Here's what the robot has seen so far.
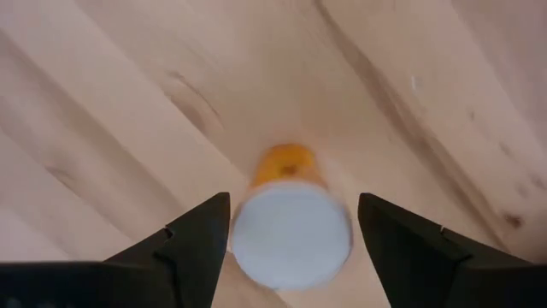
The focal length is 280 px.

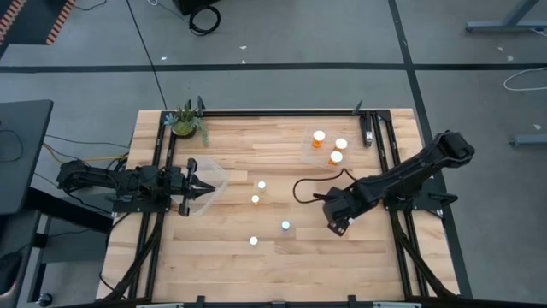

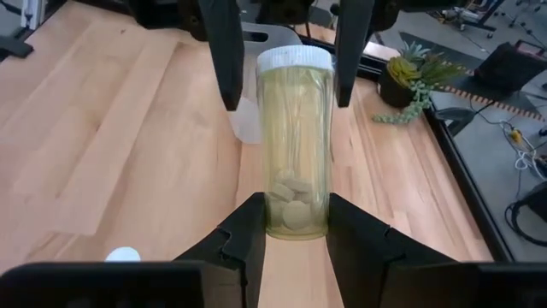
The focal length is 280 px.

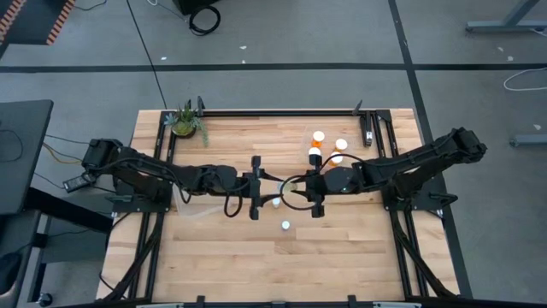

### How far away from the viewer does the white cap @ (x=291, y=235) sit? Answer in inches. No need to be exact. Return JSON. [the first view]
{"estimate_in": 4}

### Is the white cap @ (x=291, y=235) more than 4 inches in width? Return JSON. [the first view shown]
{"estimate": false}

